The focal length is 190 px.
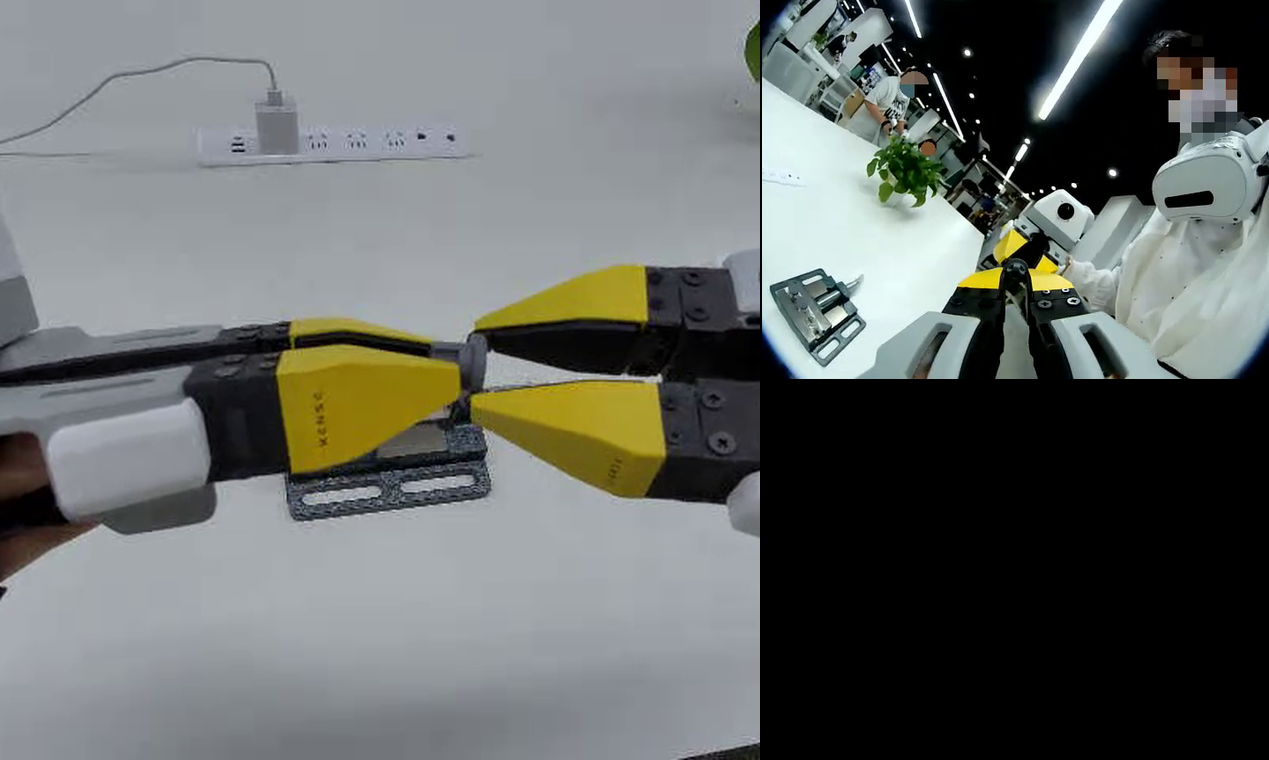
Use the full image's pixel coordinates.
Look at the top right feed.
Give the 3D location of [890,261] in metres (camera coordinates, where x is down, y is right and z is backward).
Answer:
(0.205, -0.353, -0.416)

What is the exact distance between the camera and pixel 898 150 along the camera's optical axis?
655 millimetres

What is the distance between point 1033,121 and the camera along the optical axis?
372.0 cm

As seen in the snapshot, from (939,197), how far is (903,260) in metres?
1.302

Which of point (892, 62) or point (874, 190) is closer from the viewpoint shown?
point (874, 190)

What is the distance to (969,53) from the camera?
9.884 ft

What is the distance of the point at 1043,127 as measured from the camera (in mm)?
3634

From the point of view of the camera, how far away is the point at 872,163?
576 mm

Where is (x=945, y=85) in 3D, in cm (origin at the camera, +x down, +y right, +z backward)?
(-305.4, -204.7, -458.0)

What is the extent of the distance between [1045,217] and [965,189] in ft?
15.139

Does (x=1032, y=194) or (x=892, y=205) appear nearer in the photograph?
(x=892, y=205)

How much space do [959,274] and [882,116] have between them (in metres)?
1.311

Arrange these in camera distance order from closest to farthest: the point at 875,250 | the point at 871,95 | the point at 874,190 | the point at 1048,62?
the point at 875,250 → the point at 874,190 → the point at 871,95 → the point at 1048,62

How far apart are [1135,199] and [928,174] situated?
3006 mm

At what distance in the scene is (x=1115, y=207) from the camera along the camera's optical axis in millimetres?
2898

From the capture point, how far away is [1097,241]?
2.570 meters

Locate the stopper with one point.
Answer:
[819, 313]

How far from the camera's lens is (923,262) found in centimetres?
56.5
